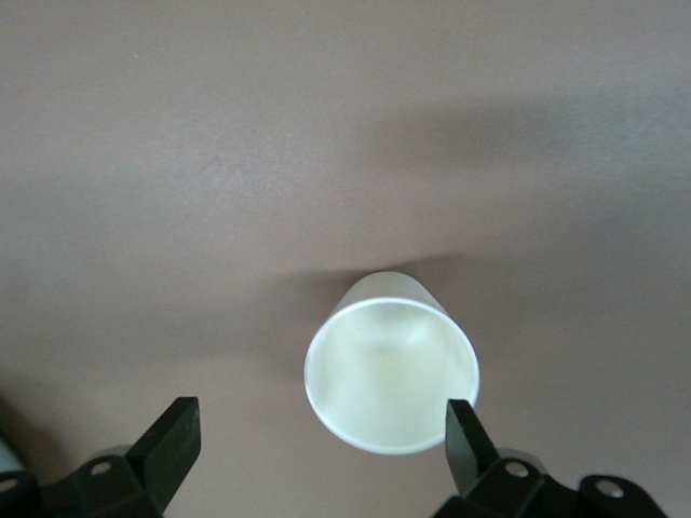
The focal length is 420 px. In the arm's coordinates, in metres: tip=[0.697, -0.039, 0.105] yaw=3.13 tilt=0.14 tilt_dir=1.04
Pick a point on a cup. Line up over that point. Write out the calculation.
Cup: at (382, 350)
Spot straight below the gripper: (335, 363)
Gap right in the image ≈ 0.024 m
Gap up in the image ≈ -0.015 m, after correcting for the viewing angle (in raw pixels, the point is above the landing spot)
Image right, in the arm's axes = (cos(yaw), sin(yaw)) = (cos(3.13), sin(3.13)) = (-1.000, 0.012)
Image up, in the arm's axes = (-sin(yaw), cos(yaw)) = (-0.012, -1.000)
Move = gap right * image right + gap up * image up = 0.024 * (-1.000, 0.012) + (-0.015) * (-0.012, -1.000) = (-0.024, 0.015) m
Target = tip + move = (0.697, -0.039) + (-0.024, 0.015) = (0.673, -0.024) m
Distance to move = sqrt((-0.024)^2 + 0.015^2) = 0.028 m
Lined up before moving (within 0.02 m)? 0.028 >= 0.02, so no
